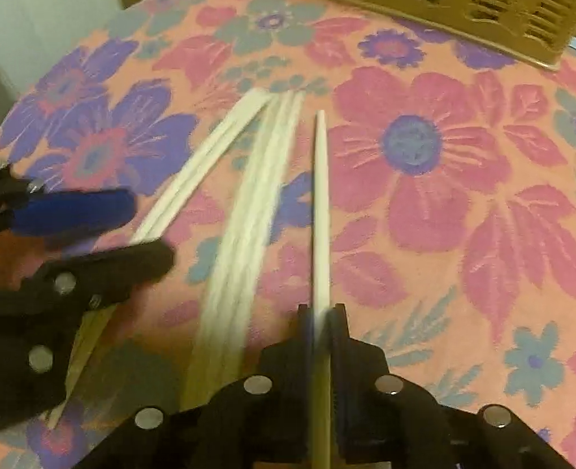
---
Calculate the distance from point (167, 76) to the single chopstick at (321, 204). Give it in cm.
13.3
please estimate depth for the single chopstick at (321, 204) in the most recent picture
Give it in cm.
14.7
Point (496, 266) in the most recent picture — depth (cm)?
13.2
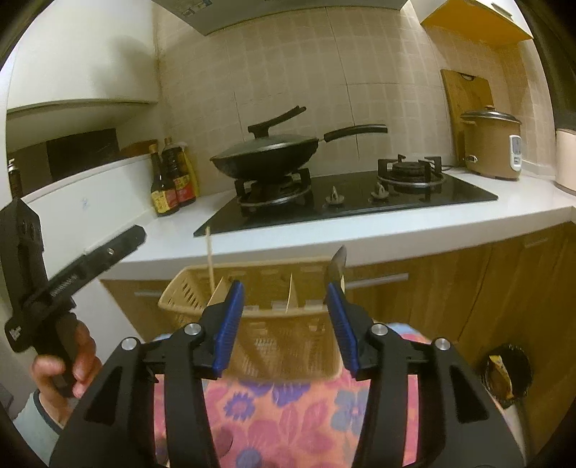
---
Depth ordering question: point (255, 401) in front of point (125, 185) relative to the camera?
Yes.
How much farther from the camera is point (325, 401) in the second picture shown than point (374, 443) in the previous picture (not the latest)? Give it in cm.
14.3
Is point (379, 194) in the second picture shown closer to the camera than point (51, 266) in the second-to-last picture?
No.
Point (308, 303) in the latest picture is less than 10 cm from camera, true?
No.
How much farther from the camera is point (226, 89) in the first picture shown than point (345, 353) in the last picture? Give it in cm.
10.9
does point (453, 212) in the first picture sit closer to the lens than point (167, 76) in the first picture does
Yes.
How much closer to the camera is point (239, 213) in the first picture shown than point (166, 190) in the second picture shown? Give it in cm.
56.1
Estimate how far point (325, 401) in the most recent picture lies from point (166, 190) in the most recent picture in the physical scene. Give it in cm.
78.7
